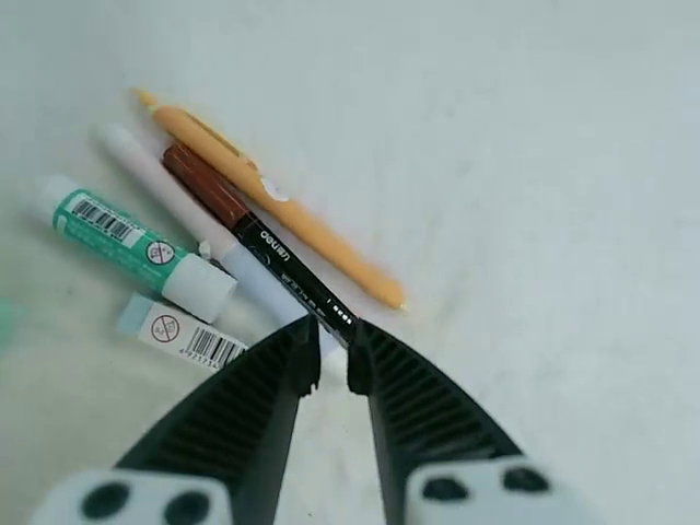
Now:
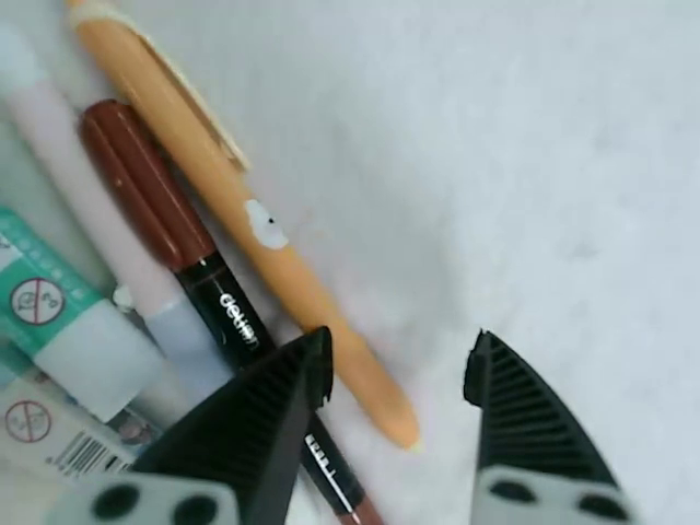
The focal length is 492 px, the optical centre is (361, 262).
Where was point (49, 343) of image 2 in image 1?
[169, 278]
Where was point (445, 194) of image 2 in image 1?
[387, 161]
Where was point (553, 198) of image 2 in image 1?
[456, 147]
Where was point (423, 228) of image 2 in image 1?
[380, 185]
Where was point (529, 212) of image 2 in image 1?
[444, 159]
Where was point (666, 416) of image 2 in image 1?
[593, 274]
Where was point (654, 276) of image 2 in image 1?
[541, 180]
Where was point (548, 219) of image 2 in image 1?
[457, 160]
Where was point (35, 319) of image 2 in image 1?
[161, 261]
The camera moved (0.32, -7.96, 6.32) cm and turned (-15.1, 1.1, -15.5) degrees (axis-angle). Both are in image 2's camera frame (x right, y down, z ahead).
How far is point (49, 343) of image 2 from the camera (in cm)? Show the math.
Match in image 1: (169, 278)
Lens distortion: small
Corrected for the turn = (169, 278) rotated by (15.1, -1.1, 15.5) degrees = (171, 91)
Disparity in y = 91 − 343 = -252 px
Pixels from centre = 91 − 262 = -171 px
Depth = (focal length × move down − pixels from centre × move ahead) / disparity = (492 × (-7.96) − (-171) × 6.32) / (-252) = (-3916.32 − (-1080.72)) / (-252) = -2835.6 / (-252) = 11.3 cm
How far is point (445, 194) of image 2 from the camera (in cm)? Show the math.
Match in image 1: (387, 161)
Lens distortion: small
Corrected for the turn = (387, 161) rotated by (15.1, -1.1, 15.5) degrees = (427, 27)
Disparity in y = 27 − 194 = -167 px
Pixels from centre = 27 − 262 = -235 px
Depth = (focal length × move down − pixels from centre × move ahead) / disparity = (492 × (-7.96) − (-235) × 6.32) / (-167) = (-3916.32 − (-1485.2)) / (-167) = -2431.12 / (-167) = 14.6 cm
